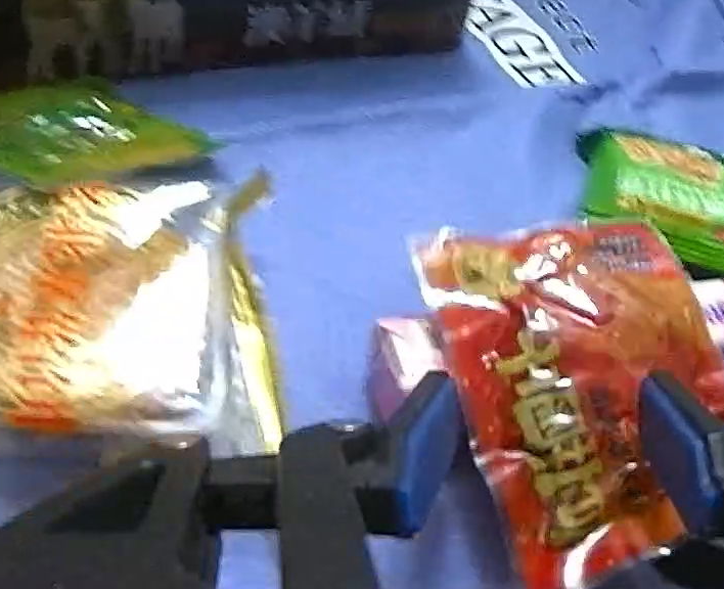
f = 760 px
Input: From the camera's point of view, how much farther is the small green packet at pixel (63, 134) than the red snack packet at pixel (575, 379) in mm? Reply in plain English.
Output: About 62 mm.
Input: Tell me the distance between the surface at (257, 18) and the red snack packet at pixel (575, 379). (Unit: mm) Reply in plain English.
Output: Just about 187 mm.
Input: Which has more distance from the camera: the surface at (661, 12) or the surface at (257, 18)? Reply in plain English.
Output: The surface at (661, 12) is farther.
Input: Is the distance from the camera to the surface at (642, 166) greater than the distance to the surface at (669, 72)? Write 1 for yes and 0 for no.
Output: 0
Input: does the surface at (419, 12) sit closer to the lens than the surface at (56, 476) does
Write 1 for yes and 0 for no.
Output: 0
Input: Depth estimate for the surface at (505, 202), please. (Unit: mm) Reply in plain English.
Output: That's 244 mm.
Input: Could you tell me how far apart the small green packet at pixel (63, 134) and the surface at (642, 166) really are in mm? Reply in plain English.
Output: About 183 mm, straight-line.
